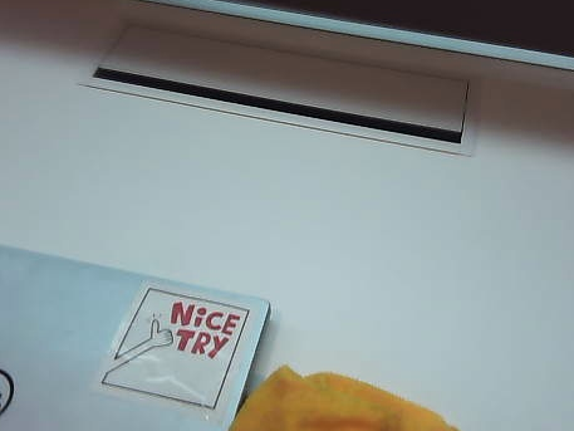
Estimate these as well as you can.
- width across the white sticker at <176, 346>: 8.1 cm
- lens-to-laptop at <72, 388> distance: 37.3 cm
